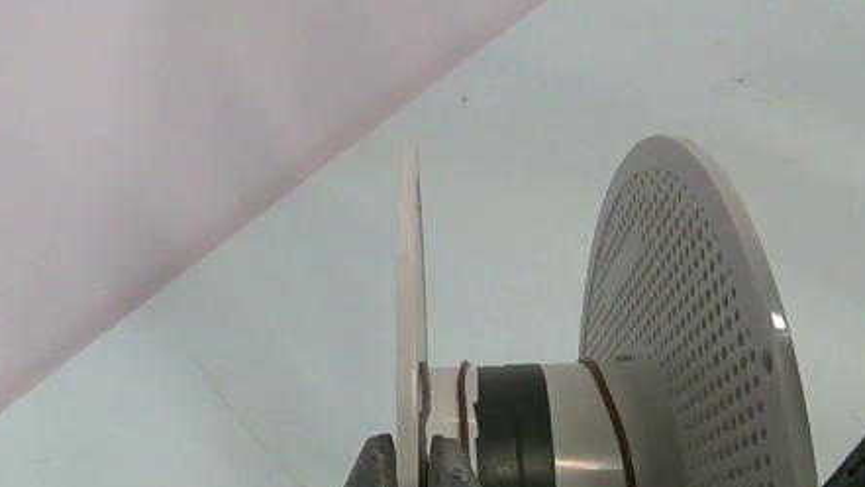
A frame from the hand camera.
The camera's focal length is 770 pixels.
Which way should I jog the tool to line it up with the pale grey perforated spool near x=681, y=299, left or right? Right
In gripper-forward terms, how far away is the pale grey perforated spool near x=681, y=299 from the tips, in millimetres? Roughly is fine. Approximately 42 millimetres
